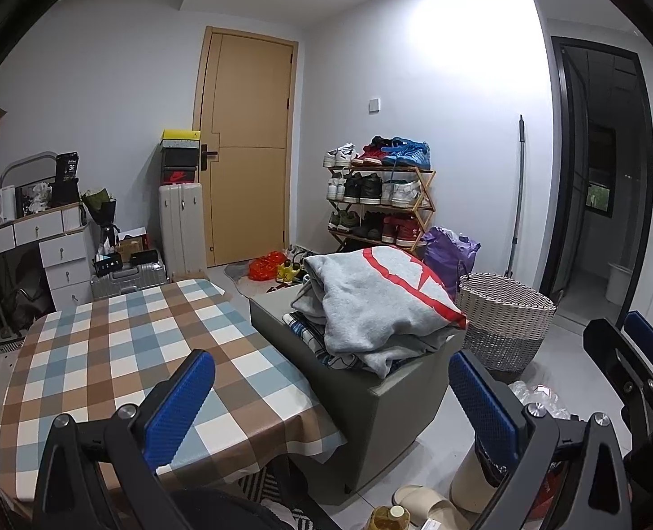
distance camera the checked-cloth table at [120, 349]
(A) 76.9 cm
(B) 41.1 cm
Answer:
B
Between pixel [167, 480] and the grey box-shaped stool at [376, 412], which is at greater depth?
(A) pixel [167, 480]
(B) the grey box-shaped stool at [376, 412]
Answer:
B
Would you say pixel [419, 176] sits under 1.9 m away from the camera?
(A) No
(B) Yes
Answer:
B
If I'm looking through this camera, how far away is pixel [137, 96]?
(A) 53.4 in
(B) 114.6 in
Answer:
A
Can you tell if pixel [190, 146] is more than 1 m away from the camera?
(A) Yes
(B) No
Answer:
A
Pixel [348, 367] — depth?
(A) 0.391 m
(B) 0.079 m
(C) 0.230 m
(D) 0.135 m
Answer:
A
